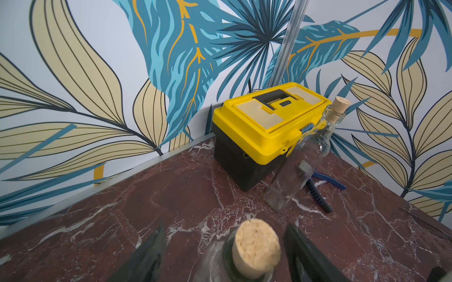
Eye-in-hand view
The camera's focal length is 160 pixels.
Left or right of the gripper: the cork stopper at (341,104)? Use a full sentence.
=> The lateral correction needed for the cork stopper at (341,104) is to the right.
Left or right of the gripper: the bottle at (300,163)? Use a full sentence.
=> The lateral correction needed for the bottle at (300,163) is to the right.
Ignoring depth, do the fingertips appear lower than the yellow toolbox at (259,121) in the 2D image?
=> Yes.
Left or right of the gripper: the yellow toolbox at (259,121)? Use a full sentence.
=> The lateral correction needed for the yellow toolbox at (259,121) is to the right.
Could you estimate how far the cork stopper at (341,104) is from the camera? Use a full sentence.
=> From the viewpoint of this photo, the cork stopper at (341,104) is 23.7 centimetres away.
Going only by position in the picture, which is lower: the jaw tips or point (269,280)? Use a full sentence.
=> In the picture, point (269,280) appears lower than the jaw tips.
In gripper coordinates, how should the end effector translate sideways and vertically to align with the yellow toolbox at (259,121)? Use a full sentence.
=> It's 7.3 centimetres right and 3.1 centimetres down in the gripper's frame.
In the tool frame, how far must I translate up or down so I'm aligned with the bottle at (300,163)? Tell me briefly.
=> You'd move 8.4 centimetres down.
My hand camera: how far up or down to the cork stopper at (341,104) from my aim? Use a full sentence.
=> In the gripper's frame, the cork stopper at (341,104) sits relative to its pointing line, up or down, at 2.7 centimetres up.
